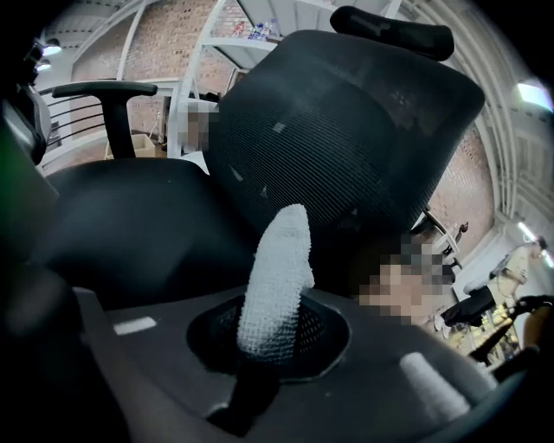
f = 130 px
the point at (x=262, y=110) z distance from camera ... 198 mm
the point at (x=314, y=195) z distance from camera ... 161 mm
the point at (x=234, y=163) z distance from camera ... 239 mm
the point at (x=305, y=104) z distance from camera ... 164 mm
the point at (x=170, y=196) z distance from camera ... 202 mm
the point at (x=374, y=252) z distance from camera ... 126 mm
